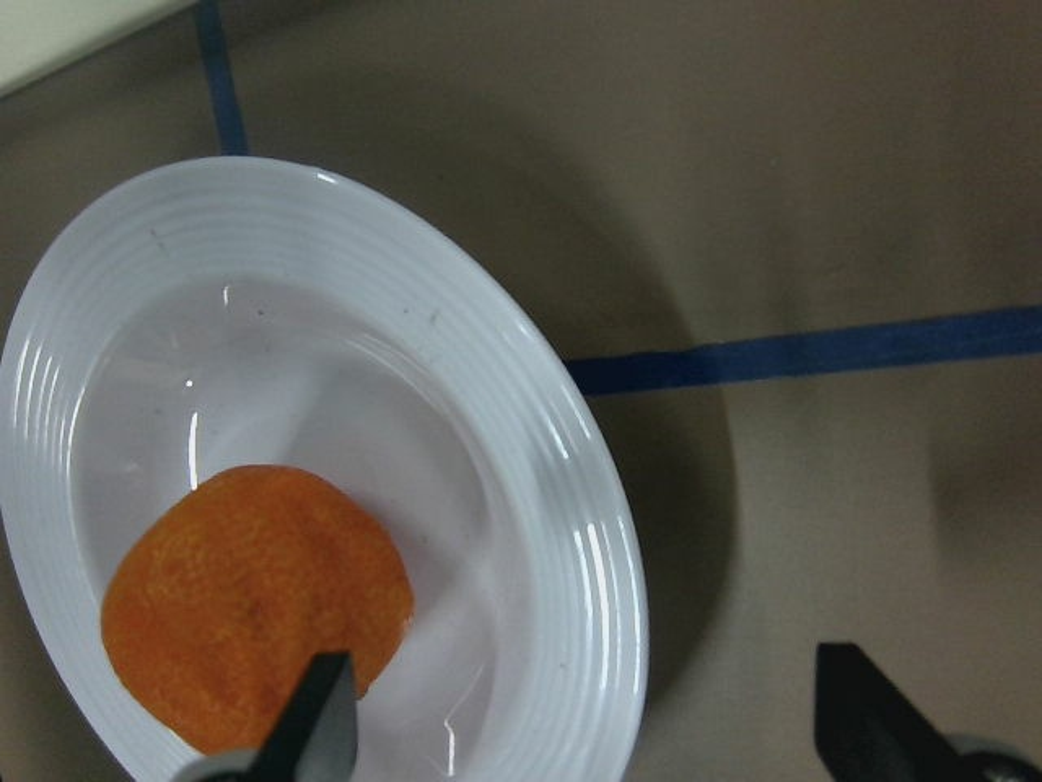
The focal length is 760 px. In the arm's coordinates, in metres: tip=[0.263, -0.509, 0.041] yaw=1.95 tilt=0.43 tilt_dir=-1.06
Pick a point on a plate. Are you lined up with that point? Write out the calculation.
Plate: at (236, 310)
Where the gripper would land: (602, 632)
Offset right in the picture ≈ -0.107 m
Offset up in the picture ≈ 0.074 m
Picture right, in the arm's axes = (cos(yaw), sin(yaw)) = (cos(1.95), sin(1.95)) = (-0.370, 0.929)
Picture up, in the arm's axes = (-sin(yaw), cos(yaw)) = (-0.929, -0.370)
Move = offset right * picture right + offset up * picture up = -0.107 * (-0.370, 0.929) + 0.074 * (-0.929, -0.370) = (-0.029, -0.127) m
Goal = tip + move = (0.263, -0.509) + (-0.029, -0.127) = (0.234, -0.636) m
Distance to move = sqrt((-0.029)^2 + (-0.127)^2) = 0.130 m
Lined up (within 0.02 m)? 0.130 >= 0.02, so no
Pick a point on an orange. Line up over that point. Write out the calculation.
Orange: at (266, 571)
Where the gripper would land: (602, 632)
Offset right in the picture ≈ -0.074 m
Offset up in the picture ≈ 0.014 m
Picture right, in the arm's axes = (cos(yaw), sin(yaw)) = (cos(1.95), sin(1.95)) = (-0.370, 0.929)
Picture up, in the arm's axes = (-sin(yaw), cos(yaw)) = (-0.929, -0.370)
Move = offset right * picture right + offset up * picture up = -0.074 * (-0.370, 0.929) + 0.014 * (-0.929, -0.370) = (0.014, -0.074) m
Goal = tip + move = (0.263, -0.509) + (0.014, -0.074) = (0.277, -0.583) m
Distance to move = sqrt(0.014^2 + (-0.074)^2) = 0.075 m
Lined up before the move (within 0.02 m)? 0.075 >= 0.02, so no
